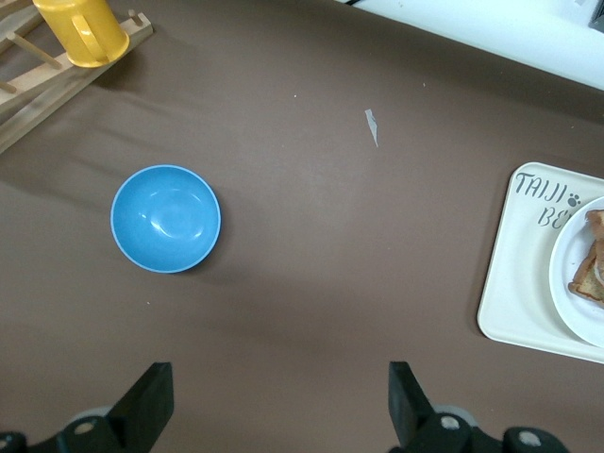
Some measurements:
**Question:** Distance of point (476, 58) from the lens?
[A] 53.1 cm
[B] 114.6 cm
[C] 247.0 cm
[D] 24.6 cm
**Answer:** A

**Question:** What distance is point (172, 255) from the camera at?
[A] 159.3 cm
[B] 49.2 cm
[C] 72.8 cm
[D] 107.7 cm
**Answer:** B

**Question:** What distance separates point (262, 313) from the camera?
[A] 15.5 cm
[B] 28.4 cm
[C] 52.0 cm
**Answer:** C

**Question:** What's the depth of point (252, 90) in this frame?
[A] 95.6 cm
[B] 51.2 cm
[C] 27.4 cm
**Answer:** B

